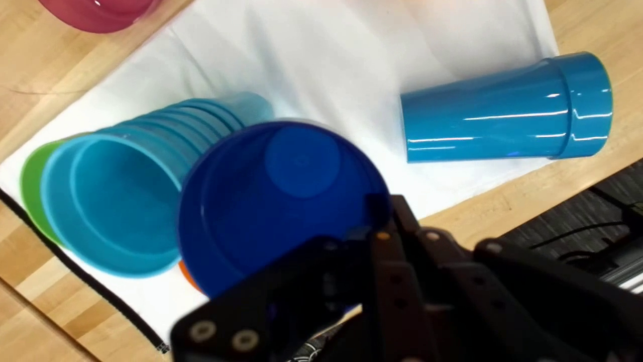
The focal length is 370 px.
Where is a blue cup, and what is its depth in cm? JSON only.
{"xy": [532, 111], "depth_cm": 29.6}
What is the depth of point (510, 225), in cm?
41.5
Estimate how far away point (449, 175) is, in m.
0.396
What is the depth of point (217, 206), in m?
0.198
